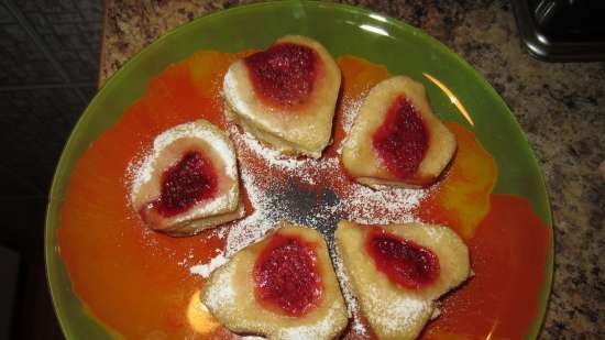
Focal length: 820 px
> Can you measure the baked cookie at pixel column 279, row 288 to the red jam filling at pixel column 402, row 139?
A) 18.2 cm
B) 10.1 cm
B) 10.1 cm
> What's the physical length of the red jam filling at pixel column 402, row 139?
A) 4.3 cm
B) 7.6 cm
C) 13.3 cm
A) 4.3 cm
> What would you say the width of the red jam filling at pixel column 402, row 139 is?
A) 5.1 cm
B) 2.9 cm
B) 2.9 cm
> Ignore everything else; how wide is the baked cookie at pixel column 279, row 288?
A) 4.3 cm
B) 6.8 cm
B) 6.8 cm
